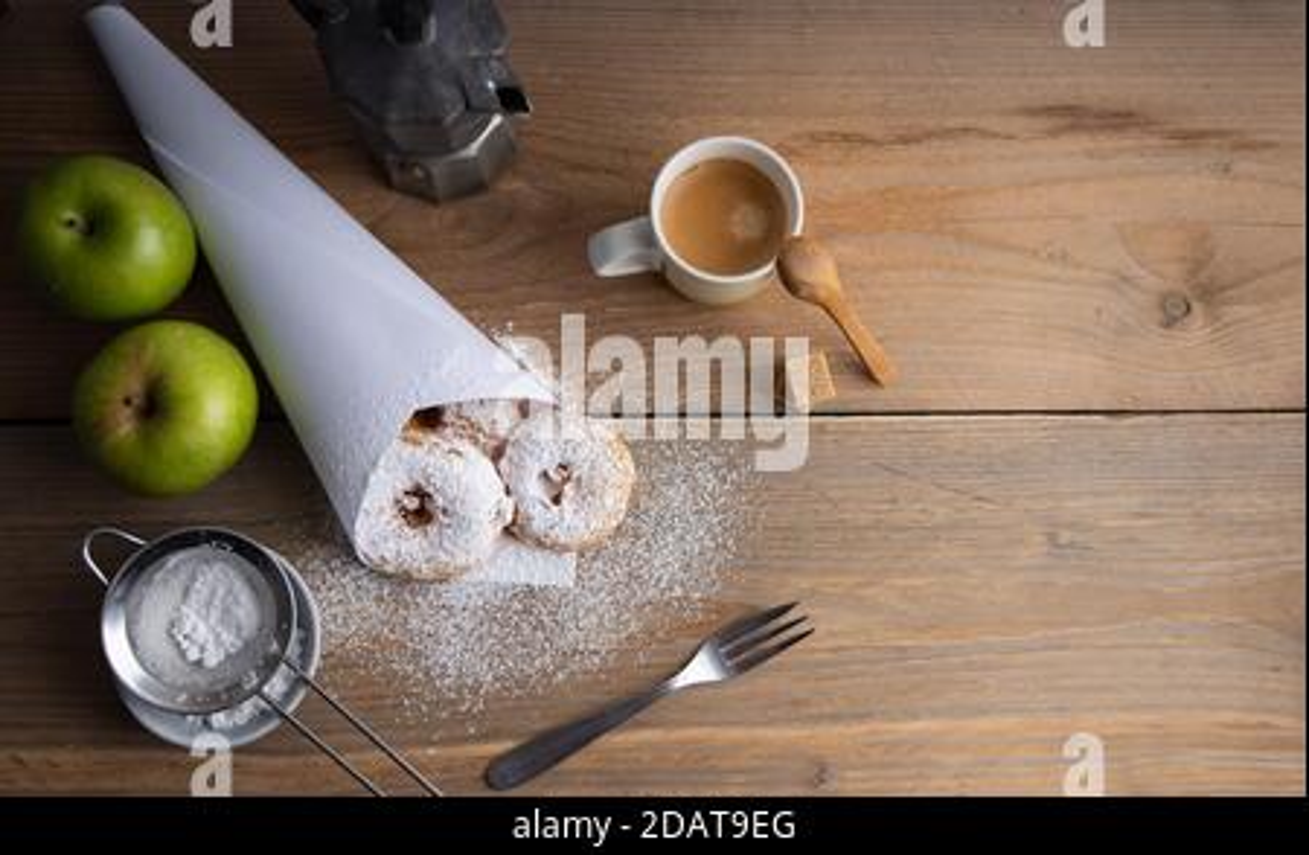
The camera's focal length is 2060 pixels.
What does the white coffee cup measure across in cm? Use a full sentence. The physical width of the white coffee cup comes out to 6.4 cm.
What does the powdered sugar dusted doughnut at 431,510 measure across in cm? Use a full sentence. The physical width of the powdered sugar dusted doughnut at 431,510 comes out to 6.5 cm.
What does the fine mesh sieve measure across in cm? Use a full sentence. The physical width of the fine mesh sieve comes out to 7.5 cm.
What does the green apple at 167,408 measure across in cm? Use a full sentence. The physical width of the green apple at 167,408 comes out to 7.3 cm.
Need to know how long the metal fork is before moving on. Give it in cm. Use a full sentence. A ruler laid along the metal fork would read about 14.8 cm.
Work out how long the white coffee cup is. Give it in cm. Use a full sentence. Judging from the image, the white coffee cup is about 9.0 cm long.
